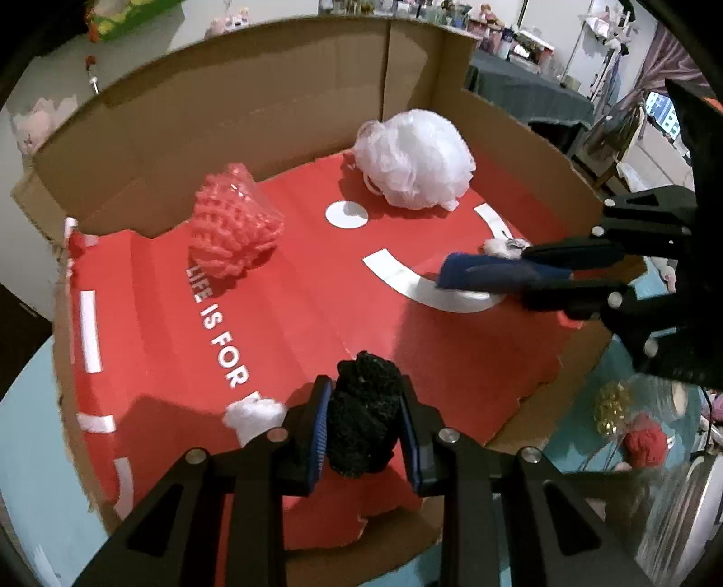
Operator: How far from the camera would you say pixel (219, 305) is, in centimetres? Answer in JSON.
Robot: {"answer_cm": 15.7}
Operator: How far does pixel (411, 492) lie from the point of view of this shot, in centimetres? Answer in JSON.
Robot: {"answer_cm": 11.0}
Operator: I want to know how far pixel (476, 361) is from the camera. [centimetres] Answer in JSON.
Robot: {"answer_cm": 15.2}
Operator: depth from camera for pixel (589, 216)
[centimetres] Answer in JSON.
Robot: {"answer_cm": 15.4}
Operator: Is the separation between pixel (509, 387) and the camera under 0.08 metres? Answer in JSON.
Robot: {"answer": false}
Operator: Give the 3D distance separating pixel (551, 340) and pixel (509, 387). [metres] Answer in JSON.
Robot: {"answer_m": 0.053}
